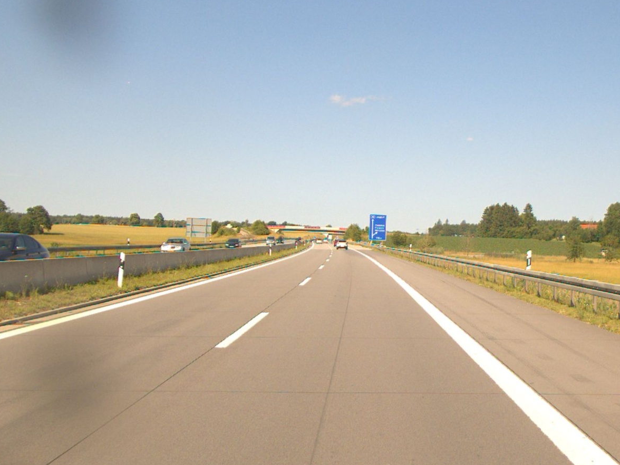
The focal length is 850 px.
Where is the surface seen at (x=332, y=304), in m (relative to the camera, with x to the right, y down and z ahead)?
(0.56, 1.67, 20.80)

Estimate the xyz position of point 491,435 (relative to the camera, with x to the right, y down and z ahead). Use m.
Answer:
(1.45, 1.55, 6.72)

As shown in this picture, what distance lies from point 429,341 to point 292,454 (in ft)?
23.1

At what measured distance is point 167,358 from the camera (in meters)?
11.3

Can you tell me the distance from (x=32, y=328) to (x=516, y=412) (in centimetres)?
1004

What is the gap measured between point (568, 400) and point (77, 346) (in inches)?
292

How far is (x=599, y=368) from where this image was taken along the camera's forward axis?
33.3 feet

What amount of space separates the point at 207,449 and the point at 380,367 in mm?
4237

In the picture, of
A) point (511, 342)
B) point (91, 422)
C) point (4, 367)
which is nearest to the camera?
point (91, 422)

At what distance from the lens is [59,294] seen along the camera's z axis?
21.4 meters

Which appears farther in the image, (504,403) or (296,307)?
(296,307)

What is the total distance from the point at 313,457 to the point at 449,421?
162 centimetres

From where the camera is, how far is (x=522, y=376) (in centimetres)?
963

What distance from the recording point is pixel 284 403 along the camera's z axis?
8094 mm

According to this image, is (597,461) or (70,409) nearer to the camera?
(597,461)

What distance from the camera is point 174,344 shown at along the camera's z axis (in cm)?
1283

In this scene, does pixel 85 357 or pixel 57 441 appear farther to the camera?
pixel 85 357

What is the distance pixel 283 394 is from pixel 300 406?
0.81m

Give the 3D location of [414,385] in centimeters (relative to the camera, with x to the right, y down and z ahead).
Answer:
(111, 156, 901)

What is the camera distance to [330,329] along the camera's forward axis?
14952 mm

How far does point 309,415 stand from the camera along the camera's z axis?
7523mm

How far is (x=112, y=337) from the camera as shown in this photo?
13652mm

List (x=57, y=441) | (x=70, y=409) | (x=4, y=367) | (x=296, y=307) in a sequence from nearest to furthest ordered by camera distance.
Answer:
(x=57, y=441) → (x=70, y=409) → (x=4, y=367) → (x=296, y=307)
